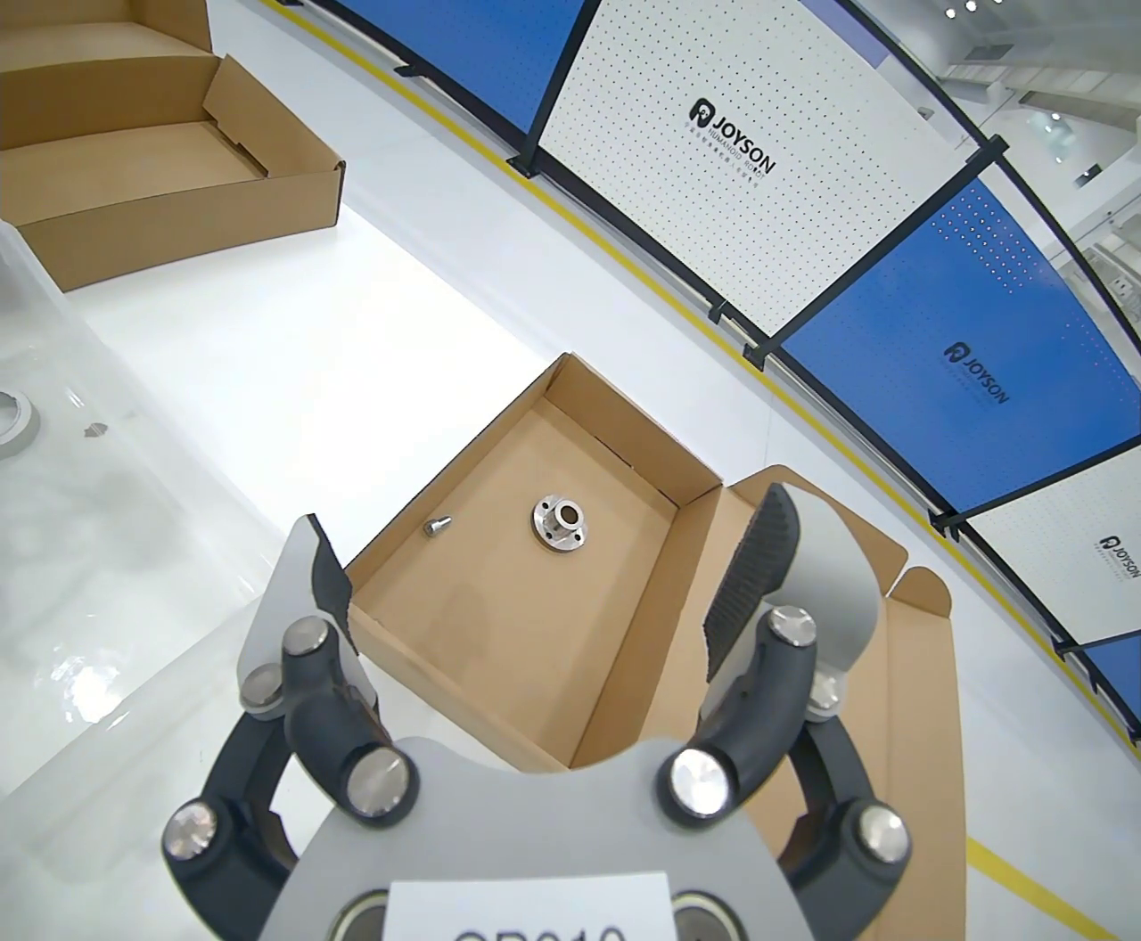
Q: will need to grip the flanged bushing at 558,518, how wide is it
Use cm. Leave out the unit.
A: 4.6
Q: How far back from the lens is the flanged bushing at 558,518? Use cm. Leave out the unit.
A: 37.2
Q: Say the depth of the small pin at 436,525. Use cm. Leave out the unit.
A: 33.5
